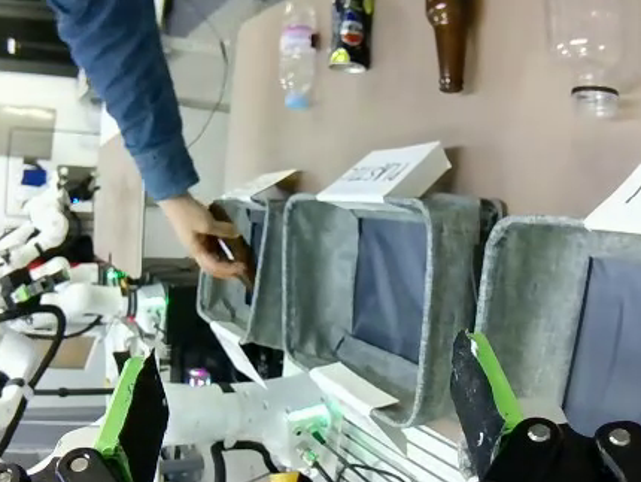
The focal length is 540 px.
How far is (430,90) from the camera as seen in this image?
2.009ft

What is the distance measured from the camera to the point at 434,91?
60.6cm

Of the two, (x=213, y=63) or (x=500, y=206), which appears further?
(x=213, y=63)

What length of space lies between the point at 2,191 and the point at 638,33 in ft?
19.857

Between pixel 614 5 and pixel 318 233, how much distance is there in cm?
46.3

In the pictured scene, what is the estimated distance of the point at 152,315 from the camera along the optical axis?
196.1 cm

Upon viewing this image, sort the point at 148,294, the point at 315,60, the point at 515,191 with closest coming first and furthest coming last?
the point at 515,191
the point at 315,60
the point at 148,294

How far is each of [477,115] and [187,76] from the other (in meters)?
3.142

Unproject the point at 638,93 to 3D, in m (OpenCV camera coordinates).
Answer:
(0.265, -0.120, 0.385)

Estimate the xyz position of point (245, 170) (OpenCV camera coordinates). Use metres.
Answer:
(-0.149, -0.140, 1.069)

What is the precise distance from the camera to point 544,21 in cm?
46.8

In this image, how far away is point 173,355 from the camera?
215.3cm

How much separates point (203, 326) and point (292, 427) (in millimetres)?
1272

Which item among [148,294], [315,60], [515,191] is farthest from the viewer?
[148,294]

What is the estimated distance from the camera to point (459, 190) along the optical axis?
0.572 m

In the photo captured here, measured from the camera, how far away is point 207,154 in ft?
10.386

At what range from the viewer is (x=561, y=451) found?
9.8cm

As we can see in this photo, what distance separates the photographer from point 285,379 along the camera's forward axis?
1004 millimetres

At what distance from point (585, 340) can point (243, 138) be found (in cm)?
81.6

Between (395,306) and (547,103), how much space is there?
0.989ft

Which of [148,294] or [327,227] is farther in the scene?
[148,294]

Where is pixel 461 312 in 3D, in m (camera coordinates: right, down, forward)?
(0.131, 0.066, 0.490)
